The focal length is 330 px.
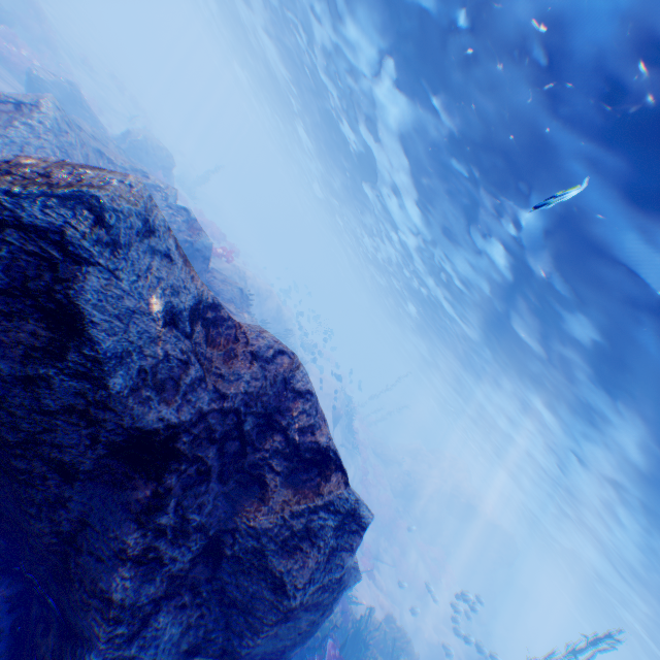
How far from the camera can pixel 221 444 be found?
3490 millimetres

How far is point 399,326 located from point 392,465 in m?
18.9

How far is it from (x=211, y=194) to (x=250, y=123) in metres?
34.6

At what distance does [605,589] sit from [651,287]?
3194 centimetres

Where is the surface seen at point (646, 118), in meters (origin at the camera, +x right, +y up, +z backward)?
(5.47, 3.66, -5.71)

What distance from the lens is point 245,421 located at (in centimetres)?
371

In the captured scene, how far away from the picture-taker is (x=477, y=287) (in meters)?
15.7

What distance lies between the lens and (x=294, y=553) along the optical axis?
140 inches

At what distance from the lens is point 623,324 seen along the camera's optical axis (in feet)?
29.0

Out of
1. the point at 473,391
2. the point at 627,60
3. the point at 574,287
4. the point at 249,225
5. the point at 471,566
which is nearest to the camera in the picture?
the point at 627,60

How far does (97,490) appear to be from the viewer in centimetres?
290

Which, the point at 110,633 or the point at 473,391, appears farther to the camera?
the point at 473,391

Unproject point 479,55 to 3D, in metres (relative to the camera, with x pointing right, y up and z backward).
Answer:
(3.65, 6.73, -8.09)

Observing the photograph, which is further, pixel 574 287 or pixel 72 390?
pixel 574 287

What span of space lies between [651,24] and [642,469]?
13522 millimetres

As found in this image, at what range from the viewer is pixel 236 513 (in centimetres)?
354

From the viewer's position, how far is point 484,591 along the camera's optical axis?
36.8 meters

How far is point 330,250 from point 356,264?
25.7 metres

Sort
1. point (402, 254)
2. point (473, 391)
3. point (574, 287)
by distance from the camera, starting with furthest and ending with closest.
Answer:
point (473, 391)
point (402, 254)
point (574, 287)

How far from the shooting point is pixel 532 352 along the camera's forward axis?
47.3ft

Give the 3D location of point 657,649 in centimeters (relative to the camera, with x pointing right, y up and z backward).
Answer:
(2260, -2203, -2278)

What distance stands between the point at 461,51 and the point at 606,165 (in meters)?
4.76

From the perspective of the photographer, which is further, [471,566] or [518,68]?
[471,566]
